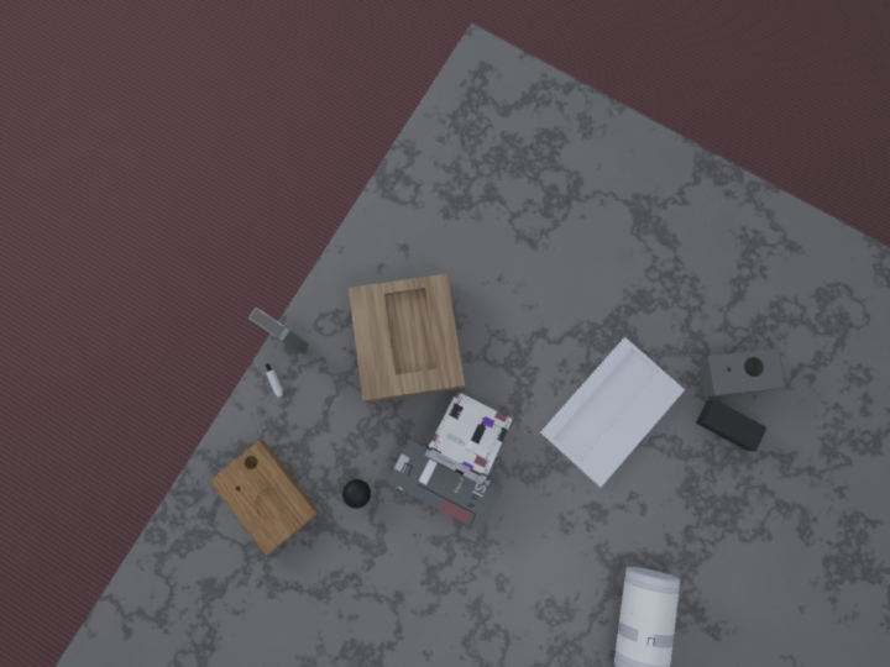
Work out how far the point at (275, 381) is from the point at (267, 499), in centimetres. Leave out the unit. 14.7
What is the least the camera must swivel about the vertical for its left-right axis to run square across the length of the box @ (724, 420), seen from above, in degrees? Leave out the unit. 62
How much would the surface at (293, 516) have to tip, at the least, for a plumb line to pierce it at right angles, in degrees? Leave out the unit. 0
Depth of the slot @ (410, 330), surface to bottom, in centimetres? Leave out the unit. 1.0
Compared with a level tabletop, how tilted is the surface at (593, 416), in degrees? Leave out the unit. 0
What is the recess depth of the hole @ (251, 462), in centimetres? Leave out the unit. 1.3
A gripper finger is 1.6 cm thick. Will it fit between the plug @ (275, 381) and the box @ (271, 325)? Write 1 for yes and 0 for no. 1
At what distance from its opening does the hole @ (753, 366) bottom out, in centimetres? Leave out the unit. 2.1
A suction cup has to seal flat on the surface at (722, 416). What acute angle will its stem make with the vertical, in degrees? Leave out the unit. 0
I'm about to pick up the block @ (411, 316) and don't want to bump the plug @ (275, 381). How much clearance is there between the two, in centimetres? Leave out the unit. 10.4
